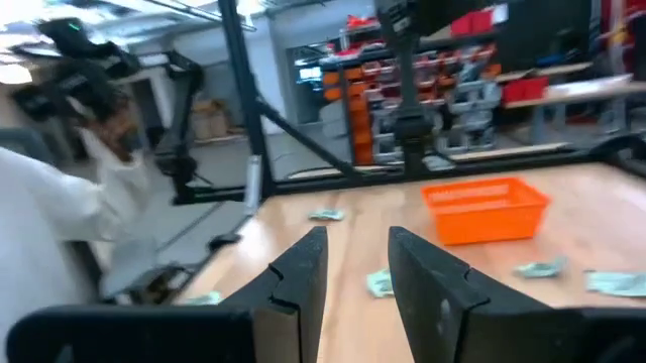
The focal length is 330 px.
- Would you mind estimating how wide the orange bin is? [centimetres] Just the number.
= 14.1
- What's farther from the viewpoint: the paper at x=539, y=270 or the orange bin?
= orange bin
